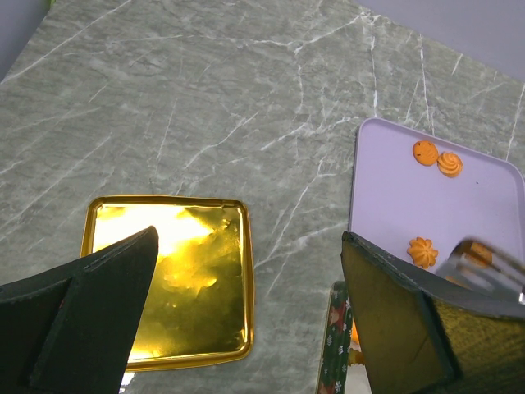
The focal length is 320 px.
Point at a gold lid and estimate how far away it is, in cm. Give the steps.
Position in the image: (165, 280)
Endpoints: (162, 195), (174, 369)
Size in the image = √((174 − 162)² + (369 − 195)²) = 174 px
True size ≈ 18.3 cm
Depth = focal length × true size / size in the image = 320 × 18.3 / 174 = 33.7 cm
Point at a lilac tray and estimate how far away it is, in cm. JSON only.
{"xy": [394, 189], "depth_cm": 46.1}
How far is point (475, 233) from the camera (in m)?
0.48
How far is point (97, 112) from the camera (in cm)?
38.1
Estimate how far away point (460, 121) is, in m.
0.54
